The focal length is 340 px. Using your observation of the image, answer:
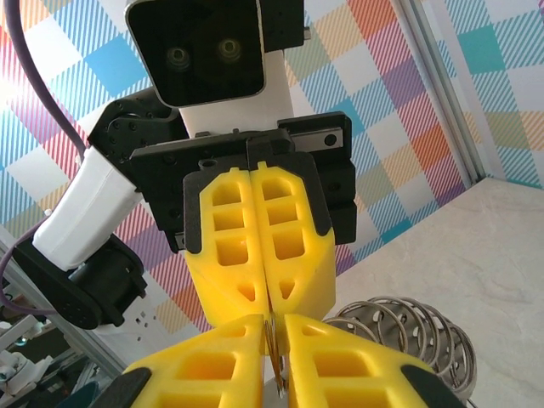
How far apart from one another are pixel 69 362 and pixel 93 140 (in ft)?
3.85

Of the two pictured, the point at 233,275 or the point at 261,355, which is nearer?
the point at 261,355

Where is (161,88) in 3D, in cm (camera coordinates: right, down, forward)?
(-4.1, -4.5, 12.7)

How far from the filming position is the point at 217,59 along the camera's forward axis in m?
0.12

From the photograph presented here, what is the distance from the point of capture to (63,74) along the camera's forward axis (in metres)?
0.65

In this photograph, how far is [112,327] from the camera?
0.40 m

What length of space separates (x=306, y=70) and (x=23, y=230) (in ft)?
2.30

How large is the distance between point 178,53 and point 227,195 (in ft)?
0.17

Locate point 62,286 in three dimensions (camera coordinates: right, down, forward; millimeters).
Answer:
(-228, 90, 368)

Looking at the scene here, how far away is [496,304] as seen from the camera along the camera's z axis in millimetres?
519

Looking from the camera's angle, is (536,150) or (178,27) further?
(536,150)

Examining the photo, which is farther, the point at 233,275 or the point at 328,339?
the point at 233,275

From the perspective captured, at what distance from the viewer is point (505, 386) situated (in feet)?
1.39

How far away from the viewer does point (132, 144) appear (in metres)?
0.24

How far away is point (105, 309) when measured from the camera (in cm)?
38.7

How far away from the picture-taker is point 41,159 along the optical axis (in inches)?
26.75

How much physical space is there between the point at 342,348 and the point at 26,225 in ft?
2.72

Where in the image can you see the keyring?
[399, 326]
